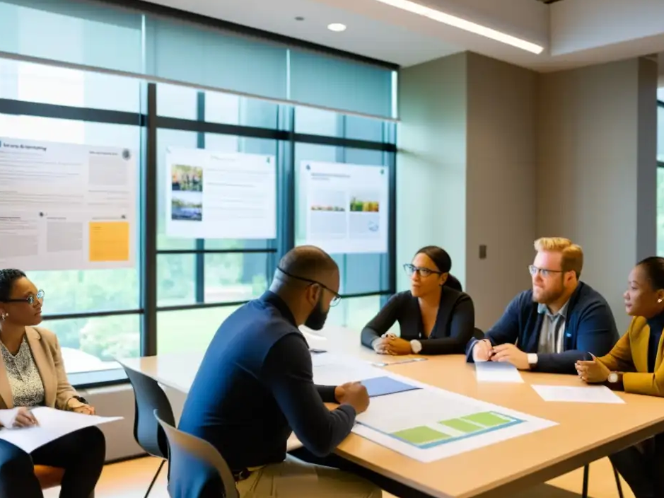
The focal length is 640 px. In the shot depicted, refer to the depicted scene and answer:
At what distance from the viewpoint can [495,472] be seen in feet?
5.20

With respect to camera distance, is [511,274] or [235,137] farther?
[511,274]

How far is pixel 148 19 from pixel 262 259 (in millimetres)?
1848

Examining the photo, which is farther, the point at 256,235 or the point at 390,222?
the point at 390,222

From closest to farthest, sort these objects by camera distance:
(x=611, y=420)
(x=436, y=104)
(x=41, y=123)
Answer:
(x=611, y=420) < (x=41, y=123) < (x=436, y=104)

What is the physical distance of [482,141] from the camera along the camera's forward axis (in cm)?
524

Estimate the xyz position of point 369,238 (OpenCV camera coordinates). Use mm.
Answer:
(323, -94, 5524)

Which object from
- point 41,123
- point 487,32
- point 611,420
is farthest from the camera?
point 487,32

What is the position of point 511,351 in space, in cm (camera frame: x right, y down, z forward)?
(77, 44, 276)

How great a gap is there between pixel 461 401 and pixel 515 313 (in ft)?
3.34

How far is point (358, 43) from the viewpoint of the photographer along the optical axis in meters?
5.00

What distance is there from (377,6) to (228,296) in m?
2.22

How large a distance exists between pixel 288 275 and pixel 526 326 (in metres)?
1.53

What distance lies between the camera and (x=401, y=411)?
209 cm

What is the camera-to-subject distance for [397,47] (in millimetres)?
5087

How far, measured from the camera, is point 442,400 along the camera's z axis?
2.21 metres

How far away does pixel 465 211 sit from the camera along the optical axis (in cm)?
515

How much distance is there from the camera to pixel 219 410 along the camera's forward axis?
186cm

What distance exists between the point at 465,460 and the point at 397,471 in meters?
0.19

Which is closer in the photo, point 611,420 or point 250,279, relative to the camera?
point 611,420

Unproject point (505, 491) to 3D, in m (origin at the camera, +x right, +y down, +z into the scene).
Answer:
(0.43, 0.60, 1.58)

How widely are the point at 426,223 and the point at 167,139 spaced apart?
7.49 feet

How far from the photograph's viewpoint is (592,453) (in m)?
1.82
